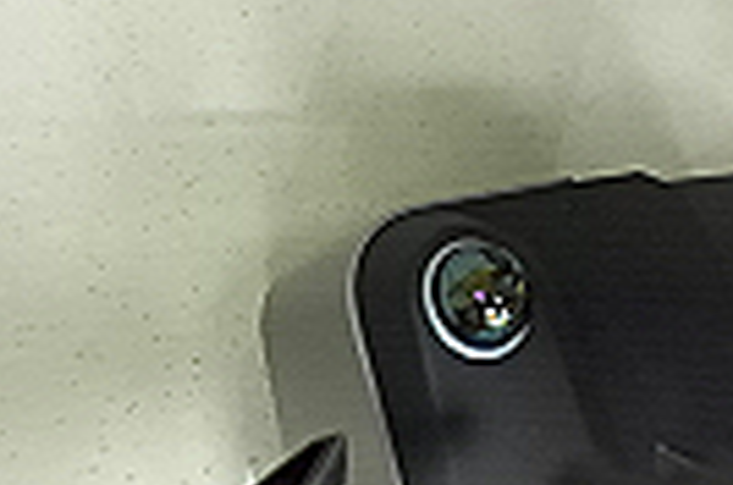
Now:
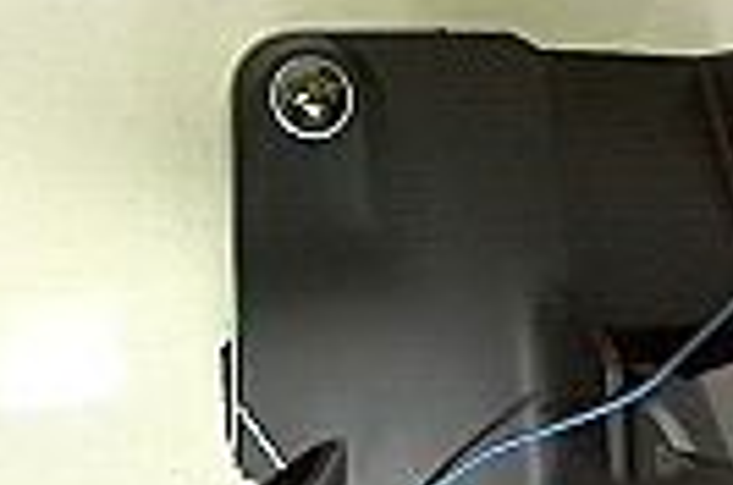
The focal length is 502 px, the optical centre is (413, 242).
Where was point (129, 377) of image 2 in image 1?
out of view
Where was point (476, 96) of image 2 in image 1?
[647, 249]
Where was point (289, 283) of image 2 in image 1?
out of view
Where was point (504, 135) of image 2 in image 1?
[696, 292]
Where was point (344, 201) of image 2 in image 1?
[551, 439]
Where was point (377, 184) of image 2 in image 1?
[583, 400]
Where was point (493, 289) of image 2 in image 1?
out of view
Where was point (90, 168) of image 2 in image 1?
[27, 428]
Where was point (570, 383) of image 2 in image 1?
out of view
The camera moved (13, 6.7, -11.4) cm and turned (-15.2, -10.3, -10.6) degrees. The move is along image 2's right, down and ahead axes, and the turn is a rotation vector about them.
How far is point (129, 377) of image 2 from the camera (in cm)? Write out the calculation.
Same point in image 1: out of view, so can't triangulate
Depth by eye ≈ 56.3 cm
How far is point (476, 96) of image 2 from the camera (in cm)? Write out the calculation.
Same point in image 1: (647, 249)
Lens distortion: small
Corrected for the turn = (647, 249) rotated by (15.2, 10.3, 10.6) degrees = (782, 166)
Parallax in x = 782 - 476 = 306 px
Pixels from centre = 782 - 413 = 369 px
Depth = (focal length × move right - pixels from centre × move ahead) / parallax = (502 × 13 - 369 × (-11.4)) / 306 = (6526 - (-4206.6)) / 306 = 10732.6 / 306 = 35.1 cm
